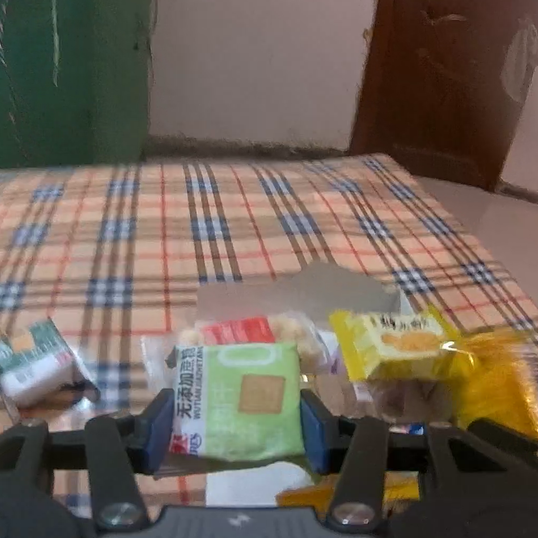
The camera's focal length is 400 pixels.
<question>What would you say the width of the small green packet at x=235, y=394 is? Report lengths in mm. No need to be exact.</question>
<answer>39</answer>
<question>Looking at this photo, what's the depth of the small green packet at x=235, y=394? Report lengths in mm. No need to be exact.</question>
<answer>123</answer>
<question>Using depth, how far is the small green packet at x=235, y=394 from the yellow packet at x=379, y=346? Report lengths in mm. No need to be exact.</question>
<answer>131</answer>
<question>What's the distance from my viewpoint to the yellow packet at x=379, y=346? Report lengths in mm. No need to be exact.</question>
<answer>223</answer>
